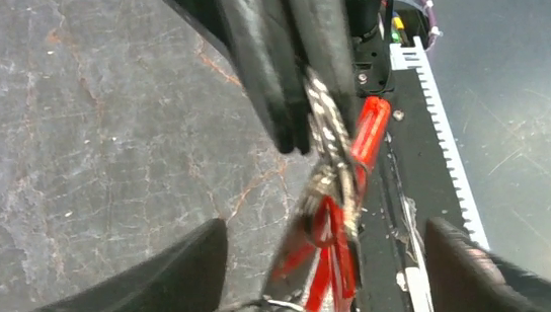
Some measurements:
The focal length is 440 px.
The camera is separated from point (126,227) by 0.38 m.
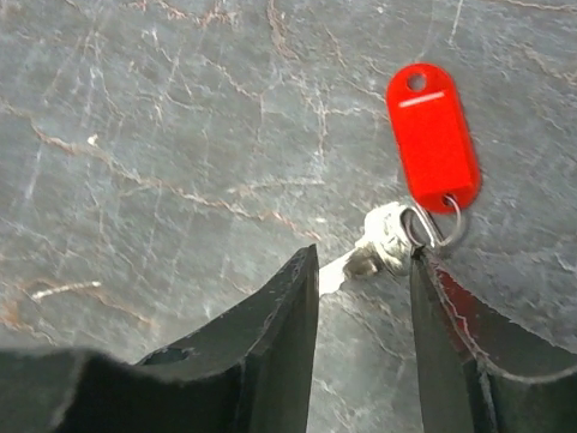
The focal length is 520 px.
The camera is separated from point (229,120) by 0.19 m.
